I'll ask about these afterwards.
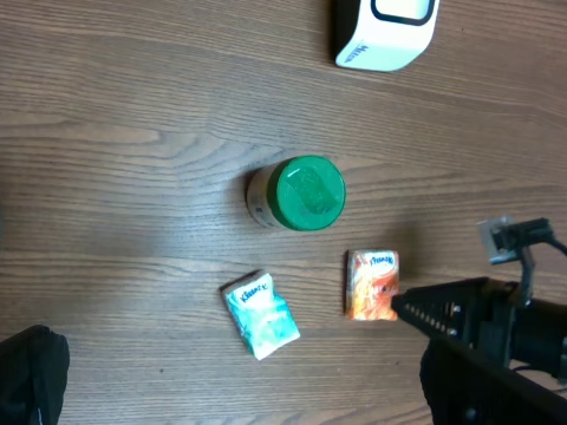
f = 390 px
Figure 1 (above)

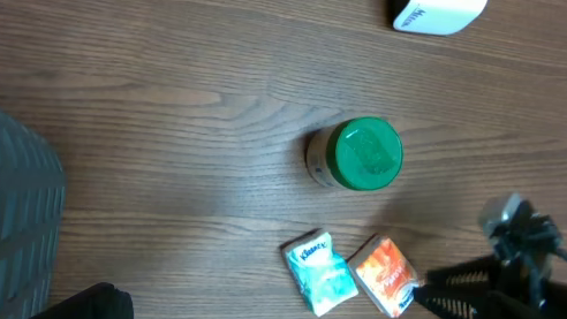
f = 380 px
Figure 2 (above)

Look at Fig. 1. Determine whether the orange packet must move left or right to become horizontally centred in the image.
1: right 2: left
2
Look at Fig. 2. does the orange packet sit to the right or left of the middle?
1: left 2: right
2
